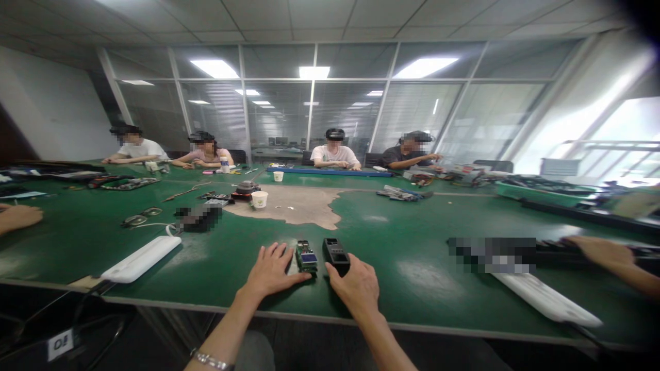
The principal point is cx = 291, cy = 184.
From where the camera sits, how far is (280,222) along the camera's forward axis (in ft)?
2.06

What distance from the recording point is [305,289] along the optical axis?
0.35 meters

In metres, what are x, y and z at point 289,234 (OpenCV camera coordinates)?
(-0.006, 0.224, 0.544)

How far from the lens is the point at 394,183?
52.80 inches

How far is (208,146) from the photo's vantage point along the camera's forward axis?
6.246ft

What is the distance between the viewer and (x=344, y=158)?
1958 mm

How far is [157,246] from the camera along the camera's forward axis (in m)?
0.43

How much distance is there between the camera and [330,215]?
697 millimetres

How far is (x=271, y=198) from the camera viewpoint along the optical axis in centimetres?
86.6

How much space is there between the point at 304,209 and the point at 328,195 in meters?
0.27

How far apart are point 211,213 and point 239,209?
113 millimetres

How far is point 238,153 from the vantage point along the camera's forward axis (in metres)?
2.01

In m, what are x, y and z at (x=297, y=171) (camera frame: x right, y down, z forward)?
(0.058, -0.165, 1.471)

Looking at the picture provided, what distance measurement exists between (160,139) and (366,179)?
4.06 m

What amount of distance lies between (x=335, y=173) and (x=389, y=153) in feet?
3.42

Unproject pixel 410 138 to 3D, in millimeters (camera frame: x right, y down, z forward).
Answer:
(1546, -803, 2072)
